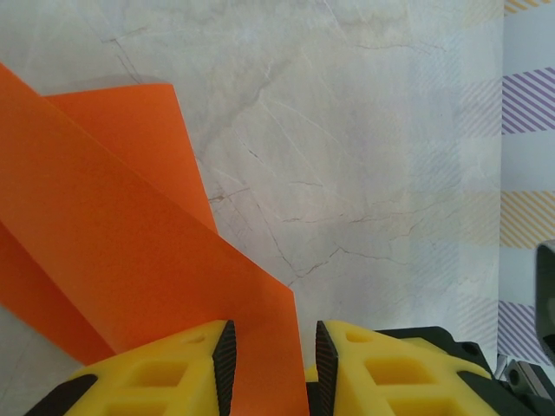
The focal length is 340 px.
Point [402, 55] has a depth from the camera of 22.8 cm.
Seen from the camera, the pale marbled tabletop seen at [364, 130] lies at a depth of 19.5 cm.
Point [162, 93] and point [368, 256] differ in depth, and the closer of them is point [162, 93].
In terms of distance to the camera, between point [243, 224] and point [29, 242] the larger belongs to point [243, 224].
